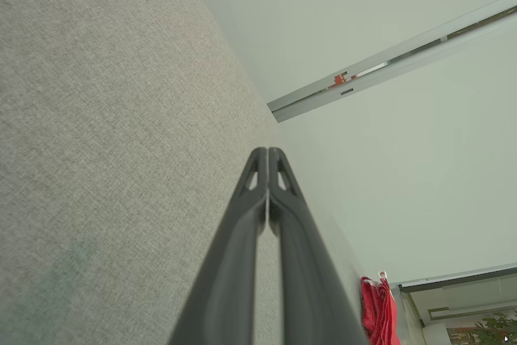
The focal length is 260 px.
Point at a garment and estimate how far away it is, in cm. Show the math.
Position in the image: (379, 308)
Edge pixels: (362, 311), (397, 308)
Span in pixels = √((397 − 362)² + (311 − 308)²) = 35 px
Physical span ≈ 6.3 cm
Distance = focal length × physical span / span in pixels = 260 × 6.3 / 35 = 46.8 cm
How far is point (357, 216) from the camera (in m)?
0.990
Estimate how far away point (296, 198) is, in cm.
7.6
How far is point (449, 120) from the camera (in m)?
0.735
